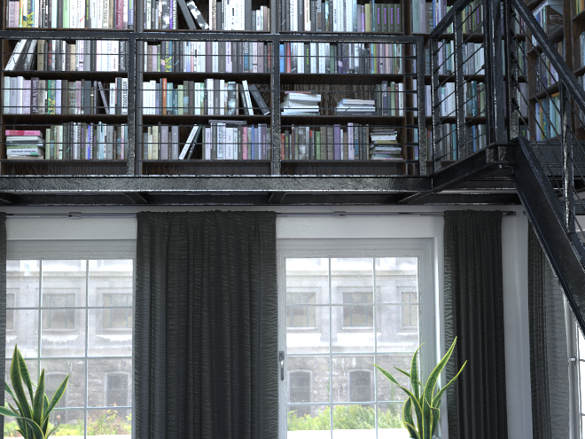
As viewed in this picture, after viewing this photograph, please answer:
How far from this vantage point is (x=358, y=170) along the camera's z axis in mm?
5486

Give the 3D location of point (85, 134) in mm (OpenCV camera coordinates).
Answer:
(-1350, -555, 5104)

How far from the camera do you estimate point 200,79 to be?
5.32 metres

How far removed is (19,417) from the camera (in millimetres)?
4998

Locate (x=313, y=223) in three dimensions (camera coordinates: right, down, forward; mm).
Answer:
(144, 24, 5443)

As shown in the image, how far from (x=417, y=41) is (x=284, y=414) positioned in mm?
2661

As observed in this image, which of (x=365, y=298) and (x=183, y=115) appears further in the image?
(x=365, y=298)

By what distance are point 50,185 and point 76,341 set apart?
1.43 metres

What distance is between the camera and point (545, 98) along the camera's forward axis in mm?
4643

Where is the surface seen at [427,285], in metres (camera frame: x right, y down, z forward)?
(0.96, 0.47, 5.61)

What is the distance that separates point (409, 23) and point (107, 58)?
2040 millimetres

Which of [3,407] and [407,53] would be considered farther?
[407,53]

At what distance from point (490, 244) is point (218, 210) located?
188cm

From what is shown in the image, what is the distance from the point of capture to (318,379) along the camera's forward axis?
5.52 meters

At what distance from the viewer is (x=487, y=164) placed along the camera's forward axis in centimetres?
351

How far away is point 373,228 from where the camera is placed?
547 cm

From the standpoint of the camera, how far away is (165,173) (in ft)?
17.7

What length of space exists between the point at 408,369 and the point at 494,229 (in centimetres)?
115

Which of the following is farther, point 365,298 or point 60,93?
point 365,298

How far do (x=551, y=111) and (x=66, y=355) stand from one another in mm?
3530

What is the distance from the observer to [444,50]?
17.4 feet
